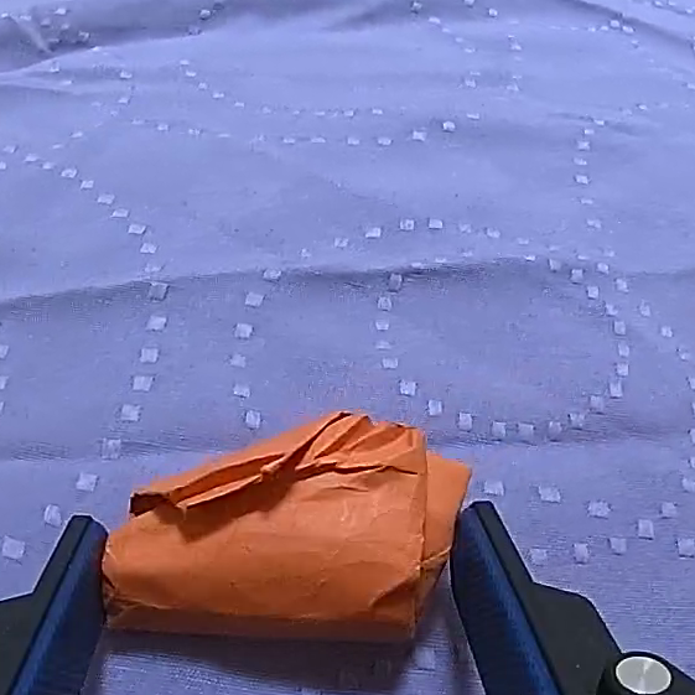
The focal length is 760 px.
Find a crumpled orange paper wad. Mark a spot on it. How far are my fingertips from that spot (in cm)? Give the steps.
Where the fingertips would meet: at (277, 539), depth ≈ 13.1 cm
Crumpled orange paper wad: at (289, 544), depth ≈ 10.9 cm
Forward = object depth - fingertip depth = 10.9 - 13.1 = -2.2 cm
Right of the fingertips ≈ 0.2 cm
Down from the fingertips ≈ -0.5 cm
Straight-line distance = √(forward² + right² + down²) = √((-2.2)² + 0.2² + (-0.5)²) = 2.3 cm
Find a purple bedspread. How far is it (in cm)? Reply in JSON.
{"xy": [269, 202], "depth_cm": 19.0}
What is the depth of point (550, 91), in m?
0.231
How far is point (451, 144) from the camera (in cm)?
20.8
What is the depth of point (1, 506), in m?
0.134
